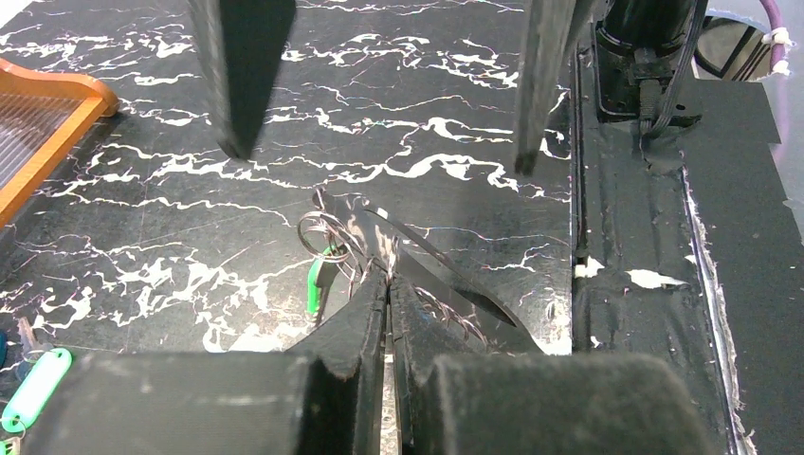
Input: My fingers vs the green tag @ (37,388): how far apart, left to right (inches)? Reply in plain English.
Output: 8.4 inches to the left or so.
Input: How far away does the green tag @ (37,388) sit from the point where this was shot (inches)? Reply in plain English.
Output: Somewhere near 9.6 inches.
